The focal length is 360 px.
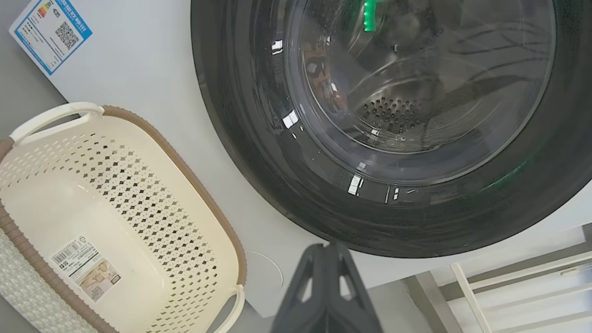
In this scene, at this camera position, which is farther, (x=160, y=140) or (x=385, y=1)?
(x=160, y=140)

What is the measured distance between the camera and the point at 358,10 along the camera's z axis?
0.378m

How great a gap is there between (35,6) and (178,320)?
1.354 feet

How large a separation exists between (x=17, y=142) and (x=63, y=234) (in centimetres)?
16.5

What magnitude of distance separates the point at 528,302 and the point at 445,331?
0.380 meters

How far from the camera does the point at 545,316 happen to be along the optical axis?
140.2 centimetres

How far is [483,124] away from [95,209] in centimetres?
49.7

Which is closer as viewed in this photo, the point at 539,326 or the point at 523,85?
the point at 523,85

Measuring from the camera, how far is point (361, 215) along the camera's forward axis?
1.406 feet

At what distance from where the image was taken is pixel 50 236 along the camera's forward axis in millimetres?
438

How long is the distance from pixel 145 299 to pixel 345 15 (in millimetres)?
435

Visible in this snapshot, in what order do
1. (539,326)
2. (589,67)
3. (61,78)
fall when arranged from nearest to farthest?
1. (589,67)
2. (61,78)
3. (539,326)

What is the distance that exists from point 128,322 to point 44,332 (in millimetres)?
113

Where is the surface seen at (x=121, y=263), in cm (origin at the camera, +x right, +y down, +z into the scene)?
(-22.9, 13.0, 49.0)

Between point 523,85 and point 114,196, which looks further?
point 114,196

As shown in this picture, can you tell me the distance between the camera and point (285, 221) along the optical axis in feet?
1.676

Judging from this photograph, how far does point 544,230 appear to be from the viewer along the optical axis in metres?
0.415

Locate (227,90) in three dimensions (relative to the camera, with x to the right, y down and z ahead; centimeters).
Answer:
(-7.3, -8.0, 40.3)

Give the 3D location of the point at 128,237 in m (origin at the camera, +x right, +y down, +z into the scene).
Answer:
(-0.231, 0.101, 0.517)

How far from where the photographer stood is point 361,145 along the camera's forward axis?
0.434m

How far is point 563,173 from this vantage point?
34.3 cm

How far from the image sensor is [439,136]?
1.321 feet

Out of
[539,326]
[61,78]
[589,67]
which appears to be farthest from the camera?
[539,326]
